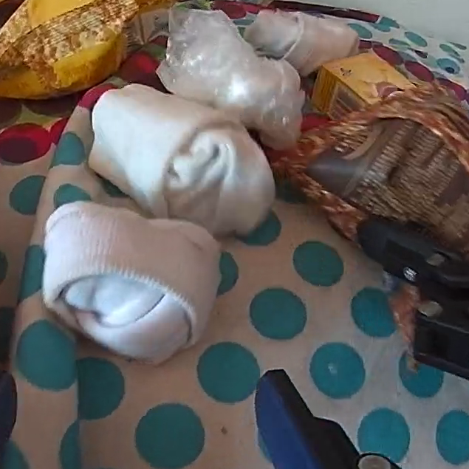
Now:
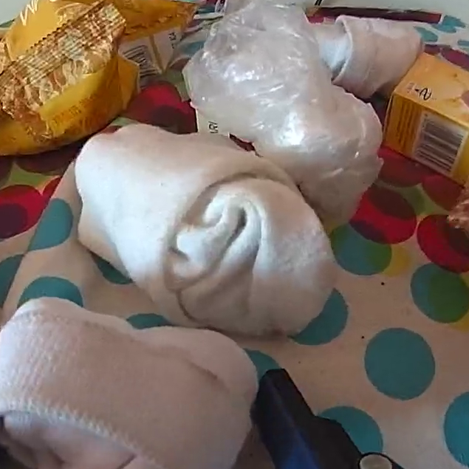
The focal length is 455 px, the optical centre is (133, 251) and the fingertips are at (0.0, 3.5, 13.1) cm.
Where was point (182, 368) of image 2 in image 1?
[183, 241]
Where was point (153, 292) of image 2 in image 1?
[151, 199]
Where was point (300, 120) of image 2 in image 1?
[240, 89]
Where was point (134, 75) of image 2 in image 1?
[123, 44]
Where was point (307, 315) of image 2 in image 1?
[254, 222]
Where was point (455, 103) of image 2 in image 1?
[367, 84]
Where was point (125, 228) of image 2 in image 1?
[134, 154]
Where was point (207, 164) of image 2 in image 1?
[194, 115]
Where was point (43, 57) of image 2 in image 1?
[66, 24]
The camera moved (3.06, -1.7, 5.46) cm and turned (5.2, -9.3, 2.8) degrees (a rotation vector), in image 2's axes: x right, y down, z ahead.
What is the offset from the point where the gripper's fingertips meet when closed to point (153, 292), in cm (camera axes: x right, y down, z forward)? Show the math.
In image 1: (151, 199)
Lens distortion: small
With the camera's turn undone = (151, 199) rotated by (-5.2, 9.3, -2.8) degrees = (224, 237)
Shift in x = 224 - 153 = 71 px
Pixels from centre = 224 - 133 = 91 px
Depth = (focal length × move right - pixels from centre × move ahead) / shift = (455 × 3.06 - 91 × 5.46) / 71 = (1392.3 - 496.86) / 71 = 895.44 / 71 = 12.6 cm
Right of the camera = (x - centre x) × depth / focal length = (153 - 133) × 12.6 / 455 = 0.6 cm
Down from the camera = (y - centre y) × depth / focal length = (292 - 251) × 12.6 / 455 = 1.1 cm
From the fingertips = (right, down, depth) - fingertips = (0.6, 1.1, 12.6) - (0.0, 3.5, 13.1) = (0.6, -2.4, -0.5) cm
Is that point where the fingertips would close? no
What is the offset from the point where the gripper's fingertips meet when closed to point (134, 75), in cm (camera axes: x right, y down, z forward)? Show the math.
In image 1: (123, 44)
Lens distortion: large, but it has little effect on this depth
With the camera's turn undone = (123, 44) rotated by (-5.2, 9.3, -2.8) degrees = (187, 90)
Shift in x = 187 - 134 = 53 px
Pixels from centre = 187 - 133 = 54 px
Depth = (focal length × move right - pixels from centre × move ahead) / shift = (455 × 3.06 - 54 × 5.46) / 53 = (1392.3 - 294.84) / 53 = 1097.46 / 53 = 20.7 cm
Right of the camera ≈ 0.0 cm
Down from the camera ≈ -8.5 cm
From the fingertips = (right, down, depth) - fingertips = (0.0, -8.5, 20.7) - (0.0, 3.5, 13.1) = (0.0, -12.0, 7.6) cm
Is that point where the fingertips would close? no
